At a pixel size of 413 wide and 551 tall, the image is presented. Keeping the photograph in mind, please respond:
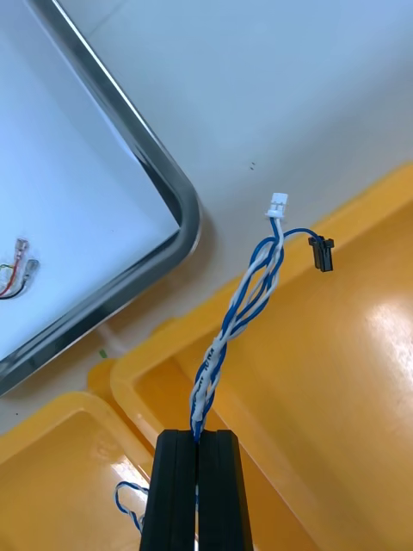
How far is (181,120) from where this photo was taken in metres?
0.24

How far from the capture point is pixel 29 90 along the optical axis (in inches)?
9.69

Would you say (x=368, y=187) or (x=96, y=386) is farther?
(x=96, y=386)

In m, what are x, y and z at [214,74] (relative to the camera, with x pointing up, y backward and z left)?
(0.136, -0.228, -0.011)

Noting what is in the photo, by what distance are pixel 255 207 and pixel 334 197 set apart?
54 mm

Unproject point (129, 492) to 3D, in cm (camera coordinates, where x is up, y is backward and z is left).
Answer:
(-20.0, -30.9, 6.4)

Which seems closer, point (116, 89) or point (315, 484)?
point (116, 89)

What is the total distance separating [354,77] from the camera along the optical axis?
0.22 meters

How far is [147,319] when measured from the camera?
10.80 inches

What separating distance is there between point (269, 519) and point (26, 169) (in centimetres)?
32.9

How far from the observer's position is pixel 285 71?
0.22 metres

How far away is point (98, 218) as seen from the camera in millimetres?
258

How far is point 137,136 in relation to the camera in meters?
0.21

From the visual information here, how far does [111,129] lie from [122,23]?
0.07 meters

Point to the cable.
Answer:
(246, 311)

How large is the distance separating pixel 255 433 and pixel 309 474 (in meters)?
0.06

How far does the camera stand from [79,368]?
0.959 feet

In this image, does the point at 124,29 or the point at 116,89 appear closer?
the point at 116,89
